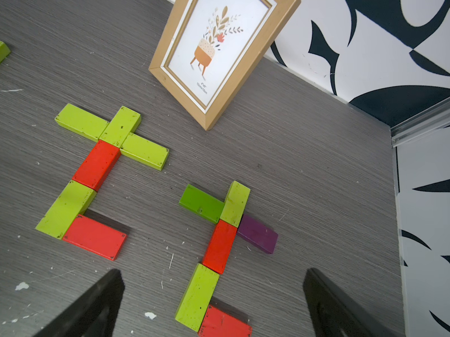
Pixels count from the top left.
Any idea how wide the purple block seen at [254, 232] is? 3.0 cm
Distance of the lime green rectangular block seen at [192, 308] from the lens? 21.7 cm
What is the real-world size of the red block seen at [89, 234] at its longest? 6.1 cm
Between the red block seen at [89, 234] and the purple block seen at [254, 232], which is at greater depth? The purple block
